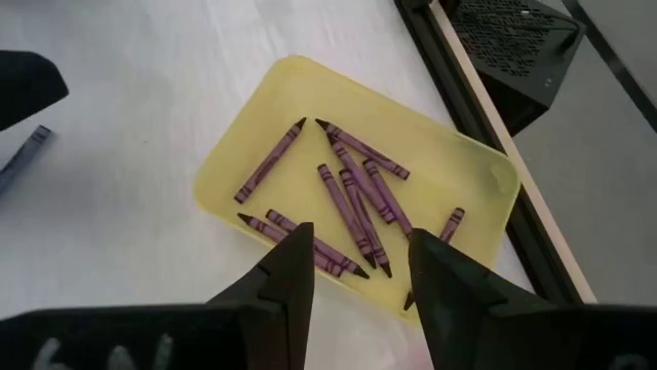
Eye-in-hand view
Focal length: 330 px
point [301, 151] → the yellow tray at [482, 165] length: 0.151 meters
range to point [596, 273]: 1.155 meters
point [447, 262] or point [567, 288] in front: Point [447, 262]
